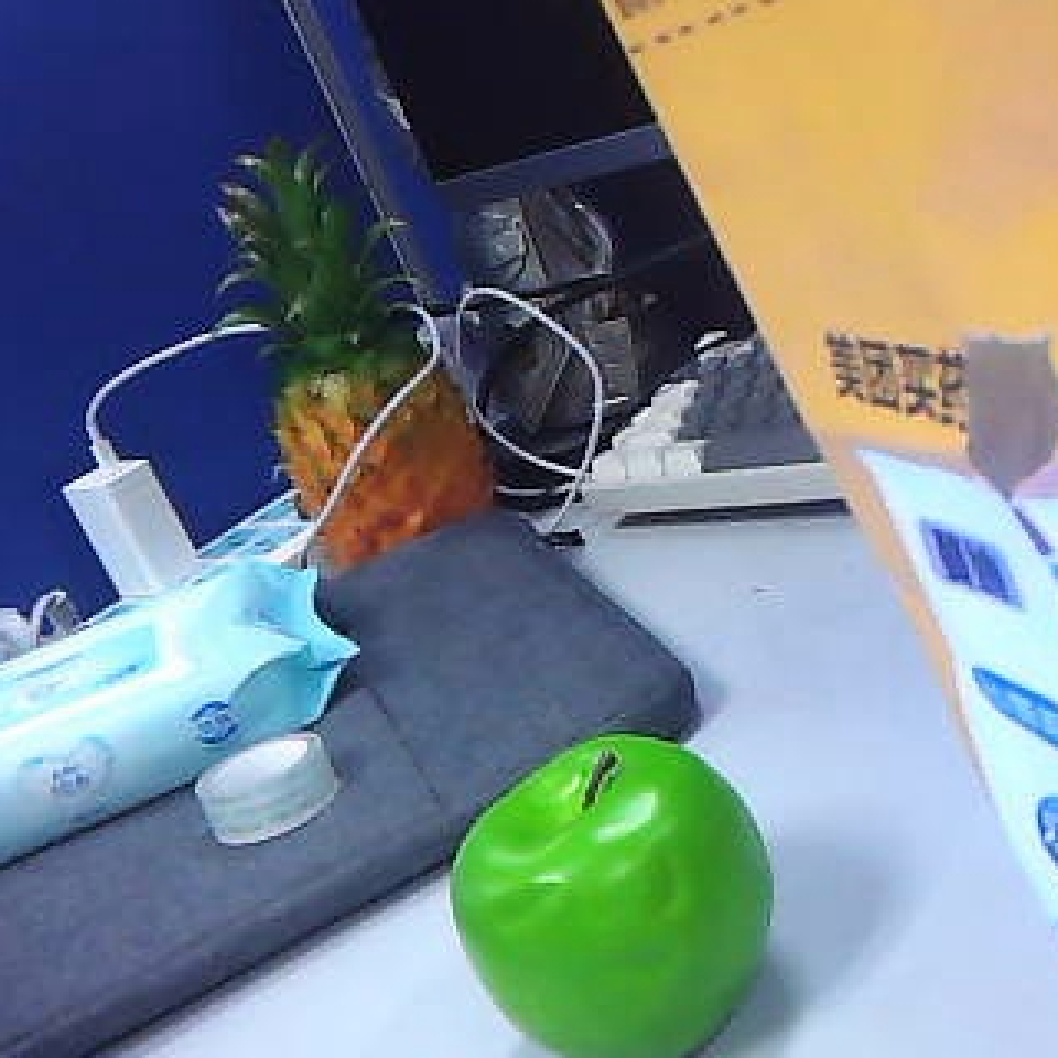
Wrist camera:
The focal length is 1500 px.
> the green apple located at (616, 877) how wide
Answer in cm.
A grasp on the green apple located at (616, 877) requires a jaw opening of about 7.9 cm.
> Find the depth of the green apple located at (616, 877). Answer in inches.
Seen from the camera, the green apple located at (616, 877) lies at a depth of 14.2 in.
